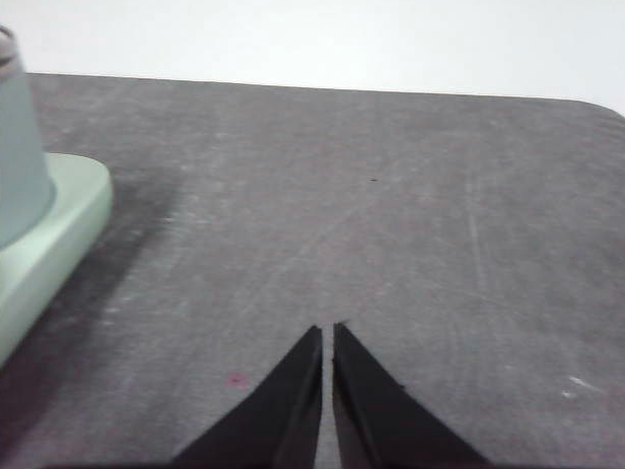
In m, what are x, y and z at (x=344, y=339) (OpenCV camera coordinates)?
(0.008, 0.025, 0.111)

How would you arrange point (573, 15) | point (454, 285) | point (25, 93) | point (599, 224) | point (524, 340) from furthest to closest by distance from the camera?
point (573, 15), point (599, 224), point (454, 285), point (524, 340), point (25, 93)

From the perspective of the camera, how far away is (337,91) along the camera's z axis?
681mm

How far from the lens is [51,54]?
0.677m

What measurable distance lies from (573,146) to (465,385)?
0.422 m

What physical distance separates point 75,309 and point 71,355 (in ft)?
0.129

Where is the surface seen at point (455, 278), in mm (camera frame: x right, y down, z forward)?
(104, 32, 331)

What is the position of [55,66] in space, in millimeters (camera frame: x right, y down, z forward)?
(-378, -248, 686)

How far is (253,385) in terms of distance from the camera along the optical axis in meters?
0.249

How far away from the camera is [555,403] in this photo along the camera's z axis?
0.247 metres

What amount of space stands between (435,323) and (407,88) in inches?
19.01

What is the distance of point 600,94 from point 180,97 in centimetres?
60.8

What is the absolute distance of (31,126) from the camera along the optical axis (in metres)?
0.262

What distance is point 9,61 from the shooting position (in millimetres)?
236

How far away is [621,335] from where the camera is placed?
0.952ft

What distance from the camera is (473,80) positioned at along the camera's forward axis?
2.205 ft

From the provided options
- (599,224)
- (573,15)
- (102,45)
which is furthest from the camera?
(102,45)

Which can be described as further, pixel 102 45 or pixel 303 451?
pixel 102 45

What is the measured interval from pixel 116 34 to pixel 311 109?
30.6cm

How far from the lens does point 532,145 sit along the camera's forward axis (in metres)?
0.547

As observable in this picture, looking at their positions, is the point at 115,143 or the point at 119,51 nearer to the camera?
the point at 115,143

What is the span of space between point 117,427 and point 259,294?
0.373 feet

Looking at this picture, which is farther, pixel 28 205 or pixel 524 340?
pixel 524 340
